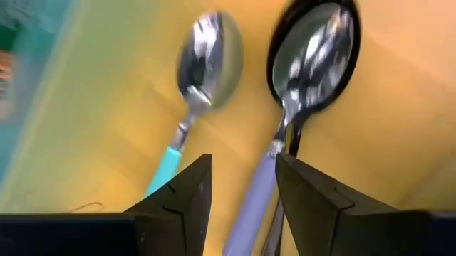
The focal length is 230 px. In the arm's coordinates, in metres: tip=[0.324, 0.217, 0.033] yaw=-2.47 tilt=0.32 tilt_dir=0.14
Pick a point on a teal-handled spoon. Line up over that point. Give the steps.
Teal-handled spoon: pixel (203, 71)
Where the gripper would land: (261, 144)
Error right in the image: about -0.029 m
Error up in the image: about 0.044 m
Image right, in the arm's axes = (cos(yaw), sin(yaw)) = (cos(-2.47), sin(-2.47)) = (-0.783, -0.622)
Image up, in the arm's axes = (-sin(yaw), cos(yaw)) = (0.622, -0.783)
Move = error right * image right + error up * image up = -0.029 * (-0.783, -0.622) + 0.044 * (0.622, -0.783) = (0.050, -0.016) m
Target = tip + move = (0.324, 0.217) + (0.050, -0.016) = (0.374, 0.201) m
Distance to move = sqrt(0.050^2 + (-0.016)^2) = 0.052 m
Already lined up (within 0.02 m)? 0.052 >= 0.02, so no
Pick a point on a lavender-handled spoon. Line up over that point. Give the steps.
Lavender-handled spoon: pixel (303, 65)
Where the gripper would land: (261, 144)
Error right in the image: about 0.023 m
Error up in the image: about 0.048 m
Image right, in the arm's axes = (cos(yaw), sin(yaw)) = (cos(-2.47), sin(-2.47)) = (-0.783, -0.622)
Image up, in the arm's axes = (-sin(yaw), cos(yaw)) = (0.622, -0.783)
Move = error right * image right + error up * image up = 0.023 * (-0.783, -0.622) + 0.048 * (0.622, -0.783) = (0.012, -0.052) m
Target = tip + move = (0.324, 0.217) + (0.012, -0.052) = (0.336, 0.165) m
Distance to move = sqrt(0.012^2 + (-0.052)^2) = 0.053 m
Already lined up (within 0.02 m)? 0.053 >= 0.02, so no
